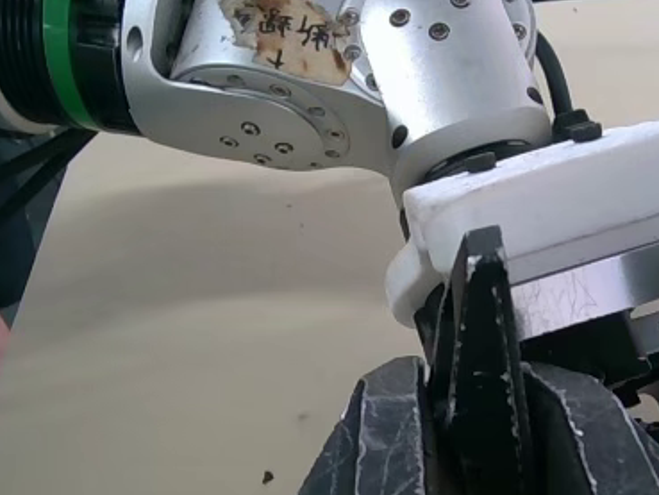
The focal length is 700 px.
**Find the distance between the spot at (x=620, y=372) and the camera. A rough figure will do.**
About 13 cm.

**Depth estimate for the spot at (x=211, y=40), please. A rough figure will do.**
Estimated at 20 cm.

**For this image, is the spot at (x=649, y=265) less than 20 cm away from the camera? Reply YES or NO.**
YES.

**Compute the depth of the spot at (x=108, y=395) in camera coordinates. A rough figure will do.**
24 cm or so.

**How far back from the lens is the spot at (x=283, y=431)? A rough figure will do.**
It's roughly 21 cm from the lens.

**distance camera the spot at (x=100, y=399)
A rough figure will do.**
Roughly 24 cm.

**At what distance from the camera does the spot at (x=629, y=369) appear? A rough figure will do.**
Around 13 cm.

